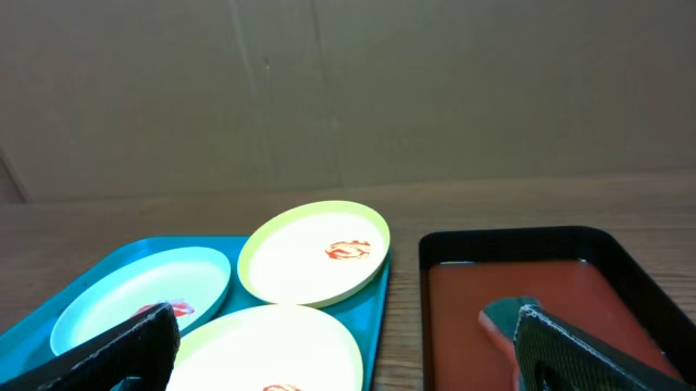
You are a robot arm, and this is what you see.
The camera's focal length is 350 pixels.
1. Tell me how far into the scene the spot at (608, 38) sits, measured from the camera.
around 18.9 in
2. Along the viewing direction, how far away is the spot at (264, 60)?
around 23.4 in
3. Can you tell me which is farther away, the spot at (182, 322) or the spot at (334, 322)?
the spot at (182, 322)
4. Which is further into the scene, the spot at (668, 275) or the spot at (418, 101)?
the spot at (418, 101)
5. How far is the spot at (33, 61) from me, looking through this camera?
around 27.4 in
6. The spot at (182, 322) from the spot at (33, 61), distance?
around 26.9 in
